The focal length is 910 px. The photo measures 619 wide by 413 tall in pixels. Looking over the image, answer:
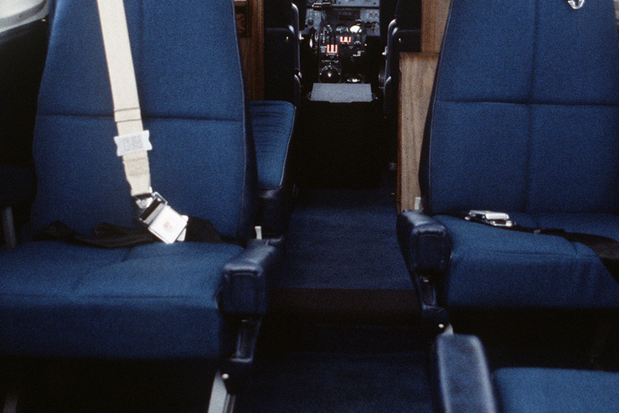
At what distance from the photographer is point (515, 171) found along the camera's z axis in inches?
117

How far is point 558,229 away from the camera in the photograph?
269 centimetres

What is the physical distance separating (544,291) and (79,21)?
1.57 metres

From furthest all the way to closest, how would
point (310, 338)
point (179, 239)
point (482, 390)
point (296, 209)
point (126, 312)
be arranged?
point (296, 209) → point (310, 338) → point (179, 239) → point (126, 312) → point (482, 390)

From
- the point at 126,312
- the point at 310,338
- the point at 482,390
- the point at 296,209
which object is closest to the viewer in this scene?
the point at 482,390

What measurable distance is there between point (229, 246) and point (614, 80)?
1.38m

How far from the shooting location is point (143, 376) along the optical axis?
125 inches

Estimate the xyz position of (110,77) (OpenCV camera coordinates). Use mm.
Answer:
(-591, -385, 2679)

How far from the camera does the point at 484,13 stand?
9.47 ft

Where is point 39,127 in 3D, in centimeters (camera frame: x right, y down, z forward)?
(-83, -24, 276)

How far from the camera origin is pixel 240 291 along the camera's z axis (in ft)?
7.31

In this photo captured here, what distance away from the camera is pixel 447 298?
2591mm

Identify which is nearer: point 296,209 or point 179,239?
point 179,239

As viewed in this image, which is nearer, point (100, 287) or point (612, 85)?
point (100, 287)

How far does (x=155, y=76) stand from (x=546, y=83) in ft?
4.11

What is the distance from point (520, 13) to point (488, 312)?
1126 millimetres

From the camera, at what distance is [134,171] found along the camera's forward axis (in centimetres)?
270

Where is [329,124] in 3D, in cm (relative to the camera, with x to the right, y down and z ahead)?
(11, -47, 513)

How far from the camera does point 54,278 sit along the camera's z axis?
2318 mm

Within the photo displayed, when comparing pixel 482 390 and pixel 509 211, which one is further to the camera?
pixel 509 211

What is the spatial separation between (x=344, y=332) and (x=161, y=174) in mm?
1040

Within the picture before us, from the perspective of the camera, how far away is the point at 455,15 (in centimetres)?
288

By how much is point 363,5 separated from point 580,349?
4.86 metres
